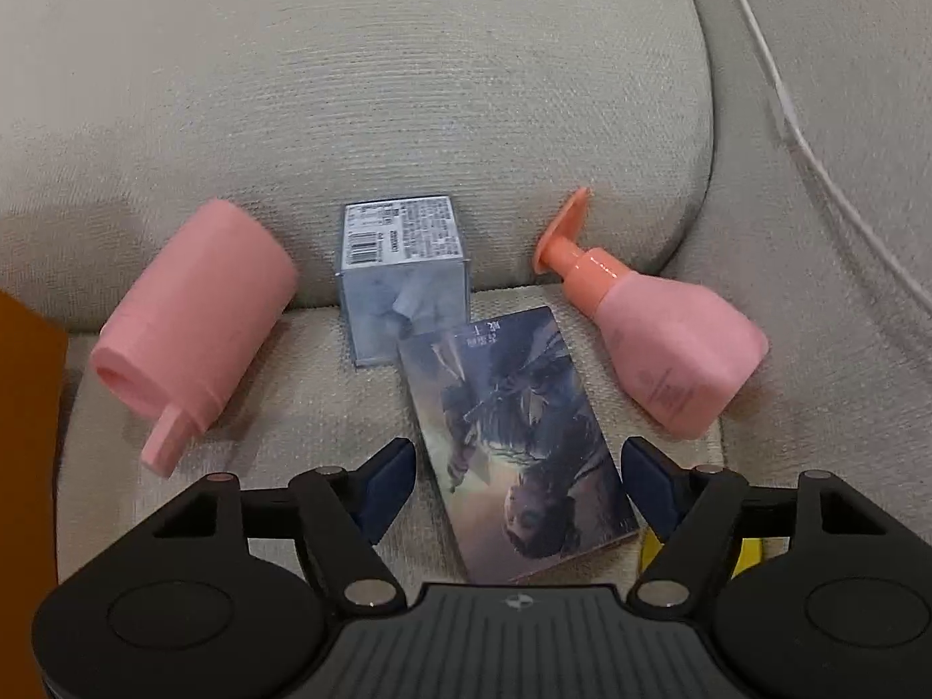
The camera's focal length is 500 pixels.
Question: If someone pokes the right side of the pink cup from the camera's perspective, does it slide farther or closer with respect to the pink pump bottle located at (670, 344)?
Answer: Farther

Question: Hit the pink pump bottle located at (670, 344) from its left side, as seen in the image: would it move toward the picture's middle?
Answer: No

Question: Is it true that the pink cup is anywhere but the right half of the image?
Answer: Yes

